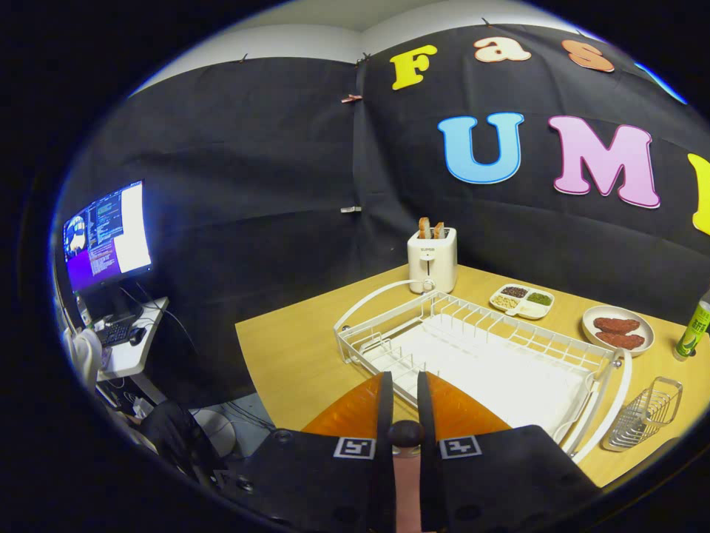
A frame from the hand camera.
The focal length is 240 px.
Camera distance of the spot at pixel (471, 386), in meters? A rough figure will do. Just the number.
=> 0.29
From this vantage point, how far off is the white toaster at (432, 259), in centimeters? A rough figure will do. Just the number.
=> 57
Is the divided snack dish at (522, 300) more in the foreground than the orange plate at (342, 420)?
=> no
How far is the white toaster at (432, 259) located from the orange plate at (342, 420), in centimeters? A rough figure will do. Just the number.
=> 53
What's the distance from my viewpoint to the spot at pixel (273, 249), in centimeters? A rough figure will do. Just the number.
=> 95
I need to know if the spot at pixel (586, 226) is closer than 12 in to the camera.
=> no
